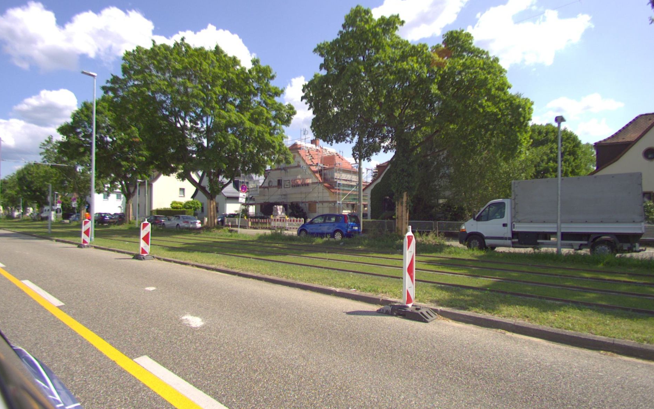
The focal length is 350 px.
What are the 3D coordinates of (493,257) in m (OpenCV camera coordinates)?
(5.68, 1.76, 11.99)

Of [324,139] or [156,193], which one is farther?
[156,193]

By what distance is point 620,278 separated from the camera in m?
8.50

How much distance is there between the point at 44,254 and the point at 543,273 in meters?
16.1

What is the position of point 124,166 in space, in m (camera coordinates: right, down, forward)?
(-20.59, -3.73, 34.91)

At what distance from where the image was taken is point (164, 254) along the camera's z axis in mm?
12034

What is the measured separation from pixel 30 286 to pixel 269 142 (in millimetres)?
19137

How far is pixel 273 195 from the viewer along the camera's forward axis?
141 feet

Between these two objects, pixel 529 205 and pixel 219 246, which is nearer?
pixel 529 205

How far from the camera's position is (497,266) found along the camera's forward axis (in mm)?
10254

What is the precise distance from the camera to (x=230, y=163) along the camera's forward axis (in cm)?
2876

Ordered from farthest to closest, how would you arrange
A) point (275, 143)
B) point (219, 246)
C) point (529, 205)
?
1. point (275, 143)
2. point (219, 246)
3. point (529, 205)

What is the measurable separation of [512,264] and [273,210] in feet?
93.2

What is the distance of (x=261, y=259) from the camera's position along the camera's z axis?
1148cm

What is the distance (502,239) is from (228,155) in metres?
20.1

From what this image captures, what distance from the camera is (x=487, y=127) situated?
1376cm

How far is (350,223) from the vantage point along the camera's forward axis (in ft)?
62.0

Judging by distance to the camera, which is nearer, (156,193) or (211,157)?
(211,157)

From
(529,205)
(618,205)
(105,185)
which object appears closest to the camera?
(618,205)

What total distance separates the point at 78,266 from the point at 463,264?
11109 millimetres

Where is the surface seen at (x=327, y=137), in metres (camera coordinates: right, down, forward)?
(0.02, -3.58, 19.20)

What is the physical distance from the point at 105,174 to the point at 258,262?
129 feet

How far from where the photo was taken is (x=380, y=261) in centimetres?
1132
